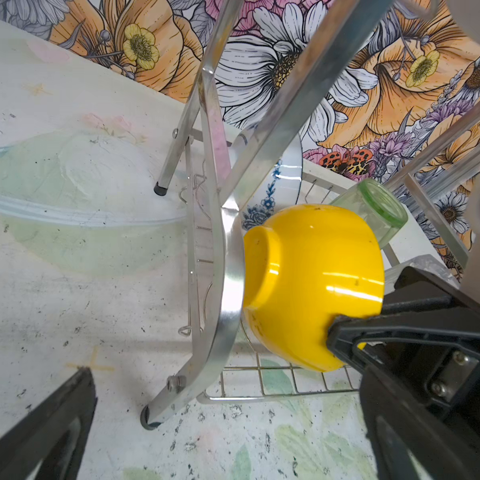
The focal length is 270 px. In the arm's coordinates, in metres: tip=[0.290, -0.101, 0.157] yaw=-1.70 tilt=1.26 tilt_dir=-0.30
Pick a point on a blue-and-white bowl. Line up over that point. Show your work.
Blue-and-white bowl: at (270, 196)
Where the gripper would land: (127, 446)
Gap right in the picture ≈ 0.058 m
Gap up in the picture ≈ 0.155 m
Picture right, in the arm's axes = (cos(yaw), sin(yaw)) = (cos(-1.70), sin(-1.70)) = (-0.129, -0.992)
Picture up, in the arm's axes = (-sin(yaw), cos(yaw)) = (0.992, -0.129)
Move = gap right × picture right + gap up × picture up = 0.058 × (-0.129, -0.992) + 0.155 × (0.992, -0.129) = (0.146, -0.078) m
New position = tip + move = (0.290, -0.101) + (0.146, -0.078) = (0.436, -0.179) m
Distance to move = √(0.146² + (-0.078)²) = 0.166 m
Lined up to begin with (within 0.02 m)? 0.166 ≥ 0.02, so no
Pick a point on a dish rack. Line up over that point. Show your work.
Dish rack: at (229, 269)
Where the gripper would land: (127, 446)
Gap right in the picture ≈ -0.001 m
Gap up in the picture ≈ 0.044 m
Picture right, in the arm's axes = (cos(yaw), sin(yaw)) = (cos(-1.70), sin(-1.70)) = (-0.129, -0.992)
Picture up, in the arm's axes = (-sin(yaw), cos(yaw)) = (0.992, -0.129)
Move = gap right × picture right + gap up × picture up = -0.001 × (-0.129, -0.992) + 0.044 × (0.992, -0.129) = (0.044, -0.005) m
New position = tip + move = (0.290, -0.101) + (0.044, -0.005) = (0.334, -0.106) m
Distance to move = √(0.044² + (-0.005)²) = 0.044 m
Lined up to begin with (within 0.02 m)? 0.044 ≥ 0.02, so no
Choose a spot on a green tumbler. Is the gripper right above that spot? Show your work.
Green tumbler: at (379, 207)
Where the gripper would land: (127, 446)
Gap right in the picture ≈ 0.177 m
Gap up in the picture ≈ 0.176 m
Picture right, in the arm's axes = (cos(yaw), sin(yaw)) = (cos(-1.70), sin(-1.70)) = (-0.129, -0.992)
Picture up, in the arm's axes = (-sin(yaw), cos(yaw)) = (0.992, -0.129)
Move = gap right × picture right + gap up × picture up = 0.177 × (-0.129, -0.992) + 0.176 × (0.992, -0.129) = (0.152, -0.198) m
New position = tip + move = (0.290, -0.101) + (0.152, -0.198) = (0.442, -0.299) m
Distance to move = √(0.152² + (-0.198)²) = 0.250 m
Lined up (within 0.02 m)? 0.250 ≥ 0.02, so no
